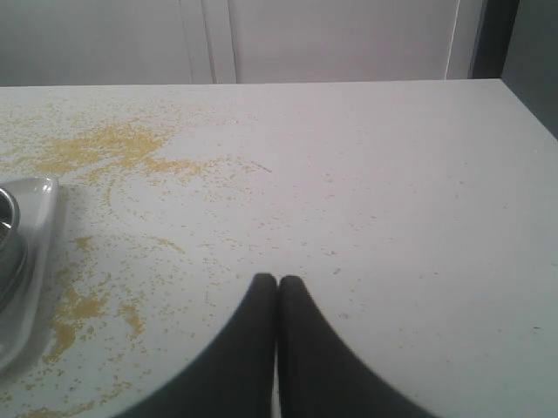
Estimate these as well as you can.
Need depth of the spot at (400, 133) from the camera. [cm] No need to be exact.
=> Approximately 56 centimetres
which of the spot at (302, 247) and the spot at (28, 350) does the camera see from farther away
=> The spot at (302, 247)
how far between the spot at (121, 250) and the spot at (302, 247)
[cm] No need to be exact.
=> Approximately 17 centimetres
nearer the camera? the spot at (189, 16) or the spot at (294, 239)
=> The spot at (294, 239)
